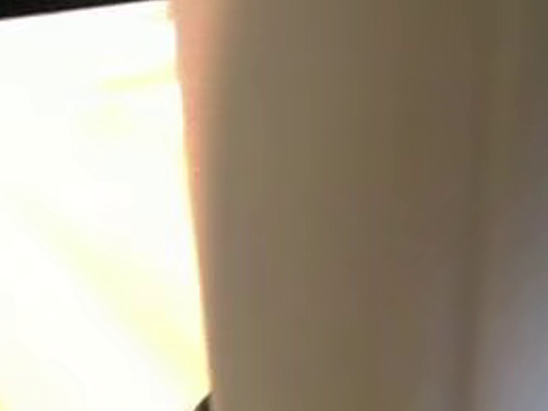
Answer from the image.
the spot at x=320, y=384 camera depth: 0.061m.
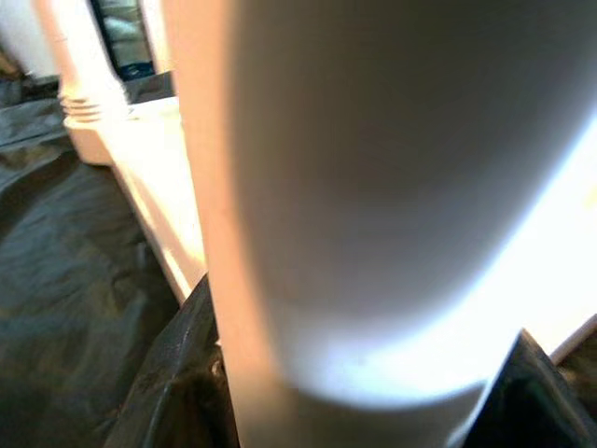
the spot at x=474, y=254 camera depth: 0.052m.
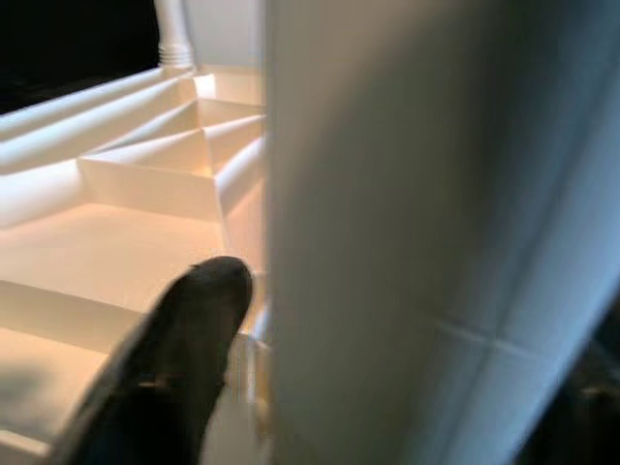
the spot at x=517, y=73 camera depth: 0.037m.
